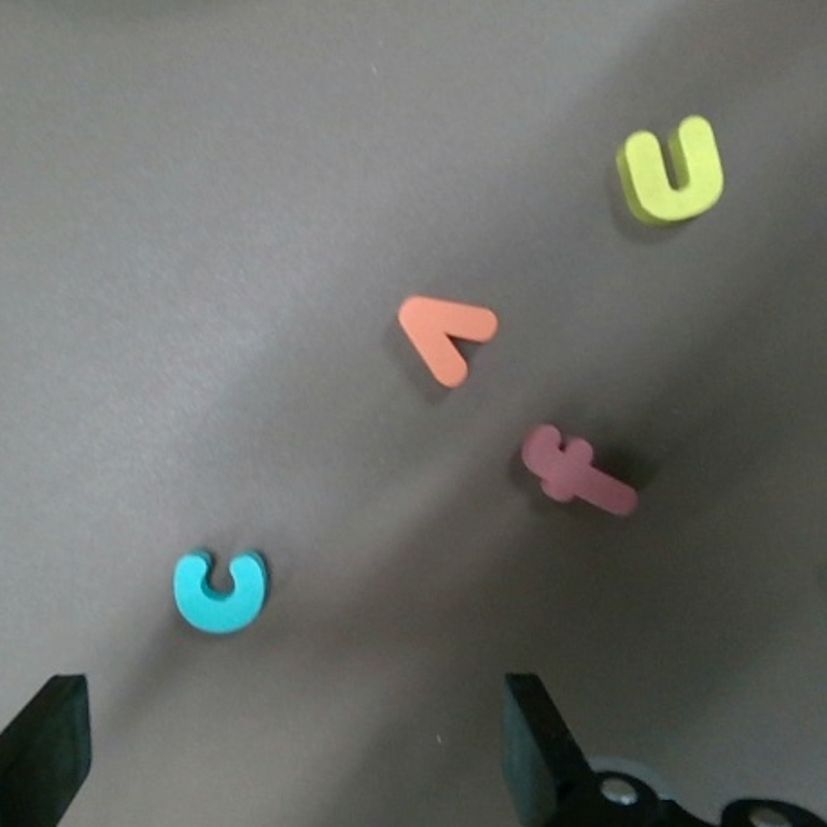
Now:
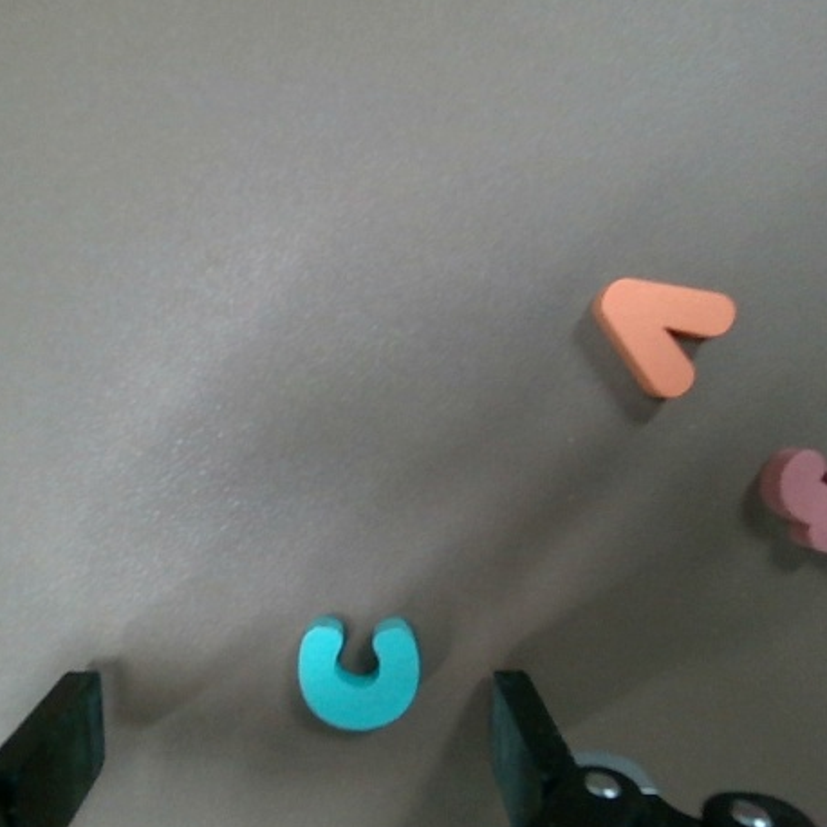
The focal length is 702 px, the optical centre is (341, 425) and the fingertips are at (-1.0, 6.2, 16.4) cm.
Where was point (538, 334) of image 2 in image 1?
[357, 336]
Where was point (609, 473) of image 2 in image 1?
[409, 443]
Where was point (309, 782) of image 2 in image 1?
[185, 673]
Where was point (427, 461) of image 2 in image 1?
[274, 433]
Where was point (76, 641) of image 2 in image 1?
[6, 570]
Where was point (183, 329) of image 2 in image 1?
[86, 329]
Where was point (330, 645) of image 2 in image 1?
[198, 571]
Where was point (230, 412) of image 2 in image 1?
[124, 394]
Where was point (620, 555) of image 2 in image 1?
[419, 503]
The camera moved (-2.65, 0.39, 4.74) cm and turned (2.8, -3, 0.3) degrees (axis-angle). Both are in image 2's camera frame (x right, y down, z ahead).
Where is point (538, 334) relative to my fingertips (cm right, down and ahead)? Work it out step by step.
Same point in image 1: (357, 336)
Lens distortion: small
With the camera's turn undone = (357, 336) rotated by (-2.8, 3, -0.3) degrees = (393, 370)
Shift in x = 393 - 538 = -145 px
Pixels from centre = 393 - 341 = 52 px
Depth = (focal length × move right - pixels from centre × move ahead) / shift = (702 × (-2.65) - 52 × 4.74) / (-145) = (-1860.3 - 246.48) / (-145) = -2106.78 / (-145) = 14.5 cm
Right of the camera = (x - centre x) × depth / focal length = (538 - 341) × 14.5 / 702 = 4.1 cm
Down from the camera = (y - centre y) × depth / focal length = (334 - 425) × 14.5 / 702 = -1.9 cm
From the fingertips = (right, down, depth) - fingertips = (4.1, -1.9, 14.5) - (-1.0, 6.2, 16.4) = (5.1, -8.1, -1.9) cm
Between the fingers? no
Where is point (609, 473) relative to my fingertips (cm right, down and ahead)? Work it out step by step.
Same point in image 1: (409, 443)
Lens distortion: small
With the camera's turn undone = (409, 443) rotated by (-2.8, 3, -0.3) degrees = (447, 477)
Shift in x = 447 - 609 = -162 px
Pixels from centre = 447 - 341 = 106 px
Depth = (focal length × move right - pixels from centre × move ahead) / shift = (702 × (-2.65) - 106 × 4.74) / (-162) = (-1860.3 - 502.44) / (-162) = -2362.74 / (-162) = 14.6 cm
Right of the camera = (x - centre x) × depth / focal length = (609 - 341) × 14.6 / 702 = 5.6 cm
Down from the camera = (y - centre y) × depth / focal length = (473 - 425) × 14.6 / 702 = 1.0 cm
From the fingertips = (right, down, depth) - fingertips = (5.6, 1.0, 14.6) - (-1.0, 6.2, 16.4) = (6.6, -5.2, -1.8) cm
Between the fingers? no
